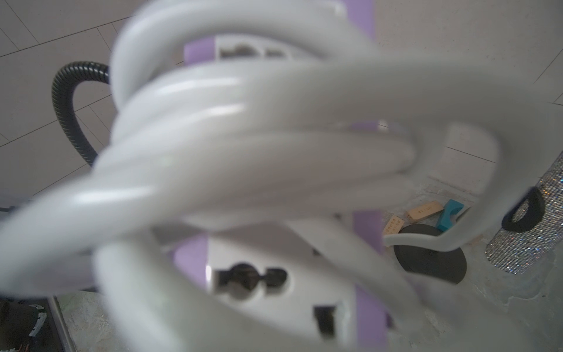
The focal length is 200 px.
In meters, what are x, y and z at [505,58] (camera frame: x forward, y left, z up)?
(0.327, -0.383, 0.196)

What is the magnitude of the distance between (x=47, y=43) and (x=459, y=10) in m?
0.839

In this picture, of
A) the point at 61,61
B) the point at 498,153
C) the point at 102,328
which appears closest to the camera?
the point at 498,153

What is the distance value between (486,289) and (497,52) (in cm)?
37.4

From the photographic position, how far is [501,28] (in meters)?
0.312

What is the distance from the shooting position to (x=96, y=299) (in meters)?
0.397

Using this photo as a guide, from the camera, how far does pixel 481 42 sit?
332mm

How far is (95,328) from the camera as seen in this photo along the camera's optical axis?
36.7 centimetres

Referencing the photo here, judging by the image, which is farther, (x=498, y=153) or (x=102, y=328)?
(x=102, y=328)

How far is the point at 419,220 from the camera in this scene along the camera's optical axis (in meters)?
0.420

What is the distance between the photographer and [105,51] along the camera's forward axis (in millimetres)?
534

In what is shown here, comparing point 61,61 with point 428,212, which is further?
point 61,61

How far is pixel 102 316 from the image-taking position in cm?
37.9

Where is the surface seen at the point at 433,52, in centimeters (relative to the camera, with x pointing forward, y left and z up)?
(37.0, -30.0, 23.3)

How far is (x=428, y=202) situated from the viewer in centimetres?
44.7

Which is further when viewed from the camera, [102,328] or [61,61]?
[61,61]

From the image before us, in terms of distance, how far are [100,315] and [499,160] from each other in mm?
572

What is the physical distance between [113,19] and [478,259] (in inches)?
38.86

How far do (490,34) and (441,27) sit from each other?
6.9 centimetres

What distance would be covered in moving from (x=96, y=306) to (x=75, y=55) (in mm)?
559

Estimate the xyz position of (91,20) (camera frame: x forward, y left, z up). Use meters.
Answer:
(0.492, 0.455, 0.385)

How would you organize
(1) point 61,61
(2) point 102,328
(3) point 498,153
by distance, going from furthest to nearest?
(1) point 61,61 → (2) point 102,328 → (3) point 498,153

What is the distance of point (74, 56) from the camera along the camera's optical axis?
496 mm
